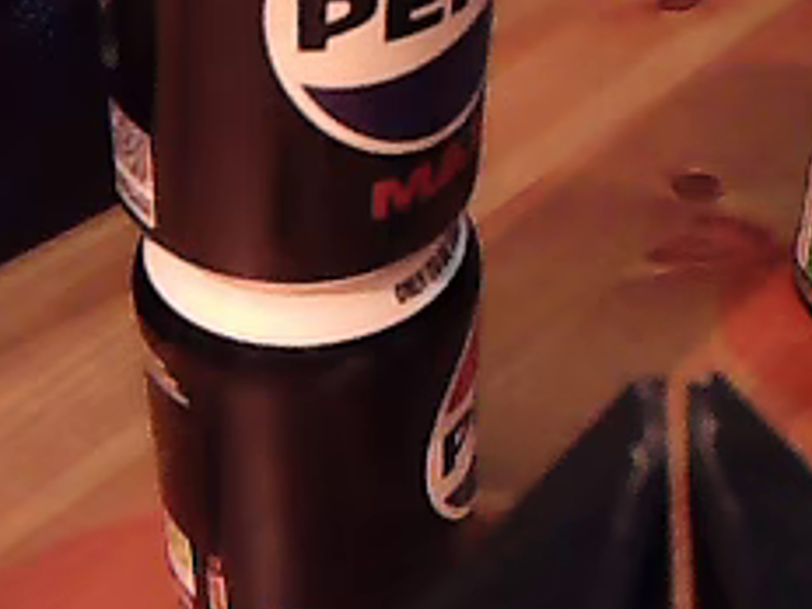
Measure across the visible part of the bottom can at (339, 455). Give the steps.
Actual size ≈ 6.0 cm
Endpoints: (159, 468), (473, 447)
Size in the image = sqrt((473 - 159)^2 + (468 - 447)^2) = 315 px
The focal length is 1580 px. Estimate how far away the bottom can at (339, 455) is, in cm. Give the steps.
Distance = focal length * actual size / size in the image = 1580 * 6.0 / 315 = 30.1 cm
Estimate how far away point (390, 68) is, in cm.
24.6
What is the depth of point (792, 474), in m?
0.11
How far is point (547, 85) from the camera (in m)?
0.53
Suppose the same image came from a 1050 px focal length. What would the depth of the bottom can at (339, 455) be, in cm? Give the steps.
Distance = focal length * actual size / size in the image = 1050 * 6.0 / 315 = 20.0 cm
